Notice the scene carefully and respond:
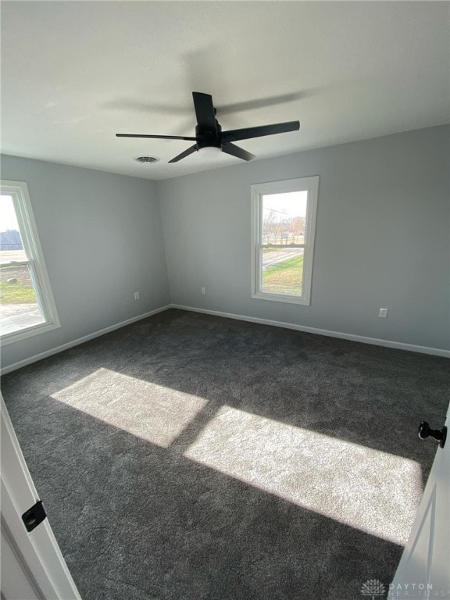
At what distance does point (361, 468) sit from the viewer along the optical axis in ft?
5.15

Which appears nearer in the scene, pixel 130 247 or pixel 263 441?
pixel 263 441

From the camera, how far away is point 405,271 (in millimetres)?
2744

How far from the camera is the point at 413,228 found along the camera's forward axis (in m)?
2.62

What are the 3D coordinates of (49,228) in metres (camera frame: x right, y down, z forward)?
(-2.22, -0.91, 3.02)

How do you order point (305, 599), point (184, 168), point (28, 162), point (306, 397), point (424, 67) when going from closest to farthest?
point (305, 599), point (424, 67), point (306, 397), point (28, 162), point (184, 168)

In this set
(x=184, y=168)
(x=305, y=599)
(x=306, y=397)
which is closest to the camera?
(x=305, y=599)

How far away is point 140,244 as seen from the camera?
13.6 feet

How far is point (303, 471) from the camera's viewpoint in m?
1.56

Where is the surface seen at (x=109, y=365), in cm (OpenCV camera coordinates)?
(-140, 79, 291)

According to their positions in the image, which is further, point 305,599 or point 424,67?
point 424,67

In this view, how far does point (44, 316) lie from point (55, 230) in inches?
44.4

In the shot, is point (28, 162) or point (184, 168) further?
point (184, 168)

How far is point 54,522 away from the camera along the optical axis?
1345 millimetres

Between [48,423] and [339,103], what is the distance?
11.6ft

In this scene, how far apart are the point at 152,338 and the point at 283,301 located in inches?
80.5

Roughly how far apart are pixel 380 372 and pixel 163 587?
2485 mm

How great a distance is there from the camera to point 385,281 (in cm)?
287

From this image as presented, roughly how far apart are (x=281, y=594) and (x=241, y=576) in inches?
7.3

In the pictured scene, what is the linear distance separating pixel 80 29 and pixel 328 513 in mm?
2770

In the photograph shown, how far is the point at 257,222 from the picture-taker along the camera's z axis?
11.6ft

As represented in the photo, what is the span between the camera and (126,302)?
4098 millimetres

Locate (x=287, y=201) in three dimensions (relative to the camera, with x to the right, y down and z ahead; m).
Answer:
(0.86, -1.36, 3.29)
